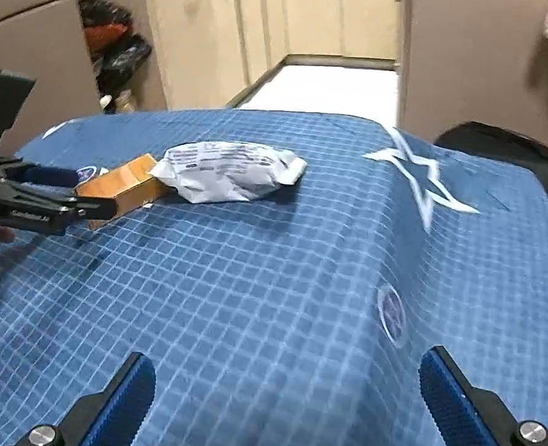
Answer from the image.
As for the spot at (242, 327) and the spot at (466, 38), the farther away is the spot at (466, 38).
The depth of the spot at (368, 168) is 35.7 cm.
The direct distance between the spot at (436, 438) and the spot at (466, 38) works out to 102.7 cm.
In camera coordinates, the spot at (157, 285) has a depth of 25.9 cm.
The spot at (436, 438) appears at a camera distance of 19.6 cm.
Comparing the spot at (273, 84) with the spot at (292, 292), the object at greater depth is the spot at (273, 84).
